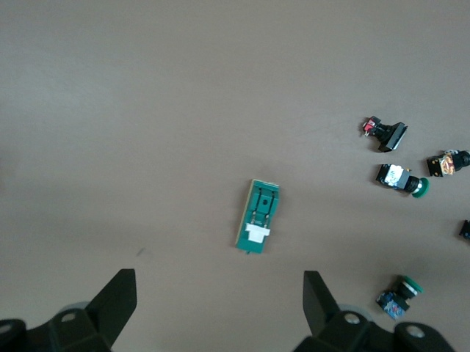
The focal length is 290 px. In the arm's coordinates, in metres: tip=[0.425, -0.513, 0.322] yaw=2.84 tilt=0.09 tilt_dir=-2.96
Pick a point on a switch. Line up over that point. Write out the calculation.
Switch: at (258, 215)
Going straight down, the gripper lands at: (216, 206)
Error right in the picture ≈ 0.069 m
Error up in the picture ≈ -0.012 m
Picture right, in the arm's axes = (cos(yaw), sin(yaw)) = (cos(2.84), sin(2.84)) = (-0.955, 0.297)
Picture up, in the arm's axes = (-sin(yaw), cos(yaw)) = (-0.297, -0.955)
Move = error right × picture right + error up × picture up = 0.069 × (-0.955, 0.297) + (-0.012) × (-0.297, -0.955) = (-0.062, 0.032) m
New position = tip + move = (0.425, -0.513) + (-0.062, 0.032) = (0.363, -0.481) m
Distance to move = √((-0.062)² + 0.032²) = 0.070 m
Lined up before the move (within 0.02 m)? 0.070 ≥ 0.02, so no
